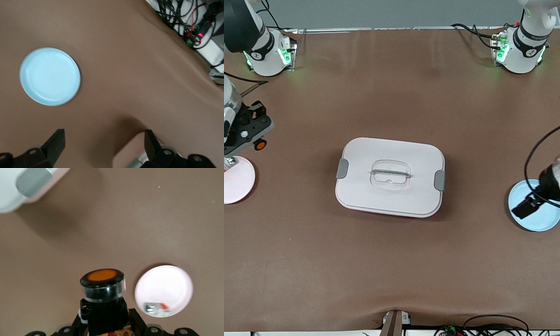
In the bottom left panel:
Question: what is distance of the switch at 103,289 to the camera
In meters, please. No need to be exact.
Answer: 0.12 m.

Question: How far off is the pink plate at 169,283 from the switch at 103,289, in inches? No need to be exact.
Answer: 18 in.

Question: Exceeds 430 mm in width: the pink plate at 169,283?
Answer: No.

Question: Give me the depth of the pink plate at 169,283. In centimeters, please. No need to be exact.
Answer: 53 cm.

